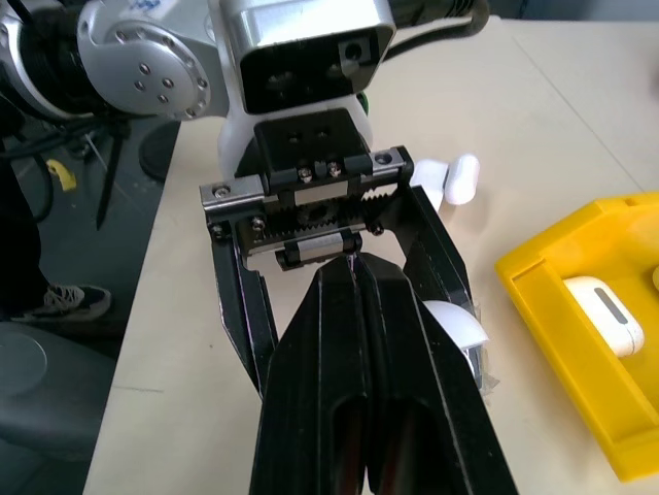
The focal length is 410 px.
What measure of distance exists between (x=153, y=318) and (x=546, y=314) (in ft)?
0.766

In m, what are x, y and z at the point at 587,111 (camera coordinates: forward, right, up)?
(0.415, 0.276, 0.140)

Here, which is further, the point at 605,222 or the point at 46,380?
the point at 46,380

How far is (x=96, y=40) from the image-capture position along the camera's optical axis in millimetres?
185

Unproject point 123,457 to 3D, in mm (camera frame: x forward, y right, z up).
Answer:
(201, -100, -106)

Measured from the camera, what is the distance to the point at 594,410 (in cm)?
20.0

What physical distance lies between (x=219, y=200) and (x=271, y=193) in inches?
0.64

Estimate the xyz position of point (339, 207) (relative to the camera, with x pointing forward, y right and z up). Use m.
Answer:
(0.152, 0.006, 0.014)

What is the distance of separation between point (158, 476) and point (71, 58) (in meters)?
0.214

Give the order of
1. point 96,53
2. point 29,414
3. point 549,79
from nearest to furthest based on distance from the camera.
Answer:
point 96,53 < point 29,414 < point 549,79

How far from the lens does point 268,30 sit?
9.9 cm

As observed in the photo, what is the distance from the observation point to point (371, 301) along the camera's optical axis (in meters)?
0.071

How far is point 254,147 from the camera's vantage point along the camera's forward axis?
147 millimetres

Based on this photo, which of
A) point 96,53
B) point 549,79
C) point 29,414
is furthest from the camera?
point 549,79

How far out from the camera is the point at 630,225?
243 millimetres

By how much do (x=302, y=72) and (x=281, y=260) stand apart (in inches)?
2.72

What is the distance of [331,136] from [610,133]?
385 mm

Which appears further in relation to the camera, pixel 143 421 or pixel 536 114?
pixel 536 114

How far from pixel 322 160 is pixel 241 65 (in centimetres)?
3.9

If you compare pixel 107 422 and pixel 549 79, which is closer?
pixel 107 422

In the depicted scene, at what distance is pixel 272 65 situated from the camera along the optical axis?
0.361 feet

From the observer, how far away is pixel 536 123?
39.8 centimetres

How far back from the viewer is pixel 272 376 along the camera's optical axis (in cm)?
6.0
